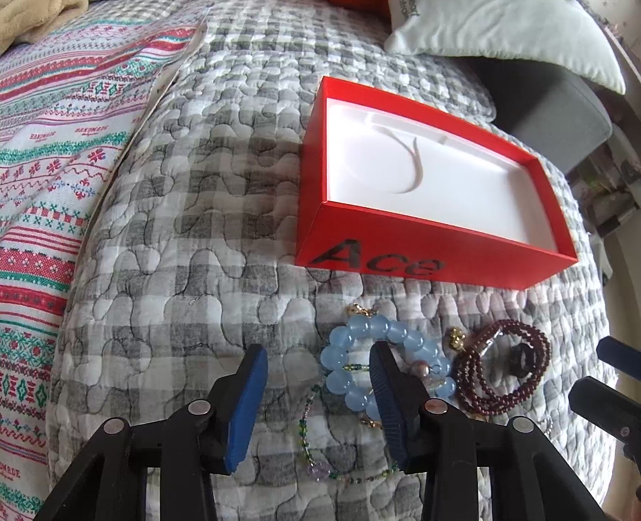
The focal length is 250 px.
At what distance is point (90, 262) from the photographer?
139 millimetres

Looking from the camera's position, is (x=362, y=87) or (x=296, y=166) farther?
(x=296, y=166)

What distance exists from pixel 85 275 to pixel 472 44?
0.493 meters

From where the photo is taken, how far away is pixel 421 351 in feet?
0.503

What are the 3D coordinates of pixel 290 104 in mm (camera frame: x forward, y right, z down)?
(205, -25, -129)

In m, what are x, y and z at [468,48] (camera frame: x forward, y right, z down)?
(0.288, 0.206, -0.309)

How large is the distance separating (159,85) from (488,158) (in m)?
0.299

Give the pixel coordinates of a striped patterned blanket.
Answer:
(52, 168)

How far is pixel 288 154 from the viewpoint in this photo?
18.5cm

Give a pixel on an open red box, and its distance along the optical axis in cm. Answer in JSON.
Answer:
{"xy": [433, 244], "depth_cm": 13.2}

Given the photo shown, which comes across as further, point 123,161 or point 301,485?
point 123,161

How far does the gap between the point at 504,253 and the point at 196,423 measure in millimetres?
160

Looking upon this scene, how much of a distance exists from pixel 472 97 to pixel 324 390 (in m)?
0.440

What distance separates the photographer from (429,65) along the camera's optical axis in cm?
34.2

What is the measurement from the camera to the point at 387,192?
0.147 meters

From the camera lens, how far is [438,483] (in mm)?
49

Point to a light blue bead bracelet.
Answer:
(341, 353)

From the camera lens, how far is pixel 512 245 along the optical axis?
0.130m

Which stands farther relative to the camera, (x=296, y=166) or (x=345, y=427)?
(x=296, y=166)

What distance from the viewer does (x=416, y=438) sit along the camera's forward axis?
0.069 metres

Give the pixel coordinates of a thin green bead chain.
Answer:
(305, 445)

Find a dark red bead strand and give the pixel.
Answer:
(504, 396)
